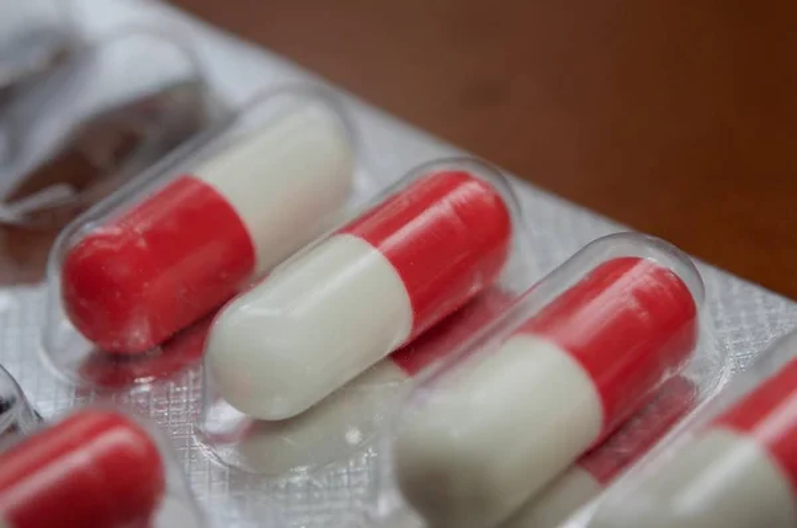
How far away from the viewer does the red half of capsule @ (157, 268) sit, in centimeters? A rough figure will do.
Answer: 11 centimeters.
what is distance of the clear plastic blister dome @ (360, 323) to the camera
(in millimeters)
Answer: 102 millimeters.
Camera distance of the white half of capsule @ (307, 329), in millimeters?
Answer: 101 millimeters.
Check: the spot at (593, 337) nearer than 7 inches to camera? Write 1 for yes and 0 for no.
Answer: 1
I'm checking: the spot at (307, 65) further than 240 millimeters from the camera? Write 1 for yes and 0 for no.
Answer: 0
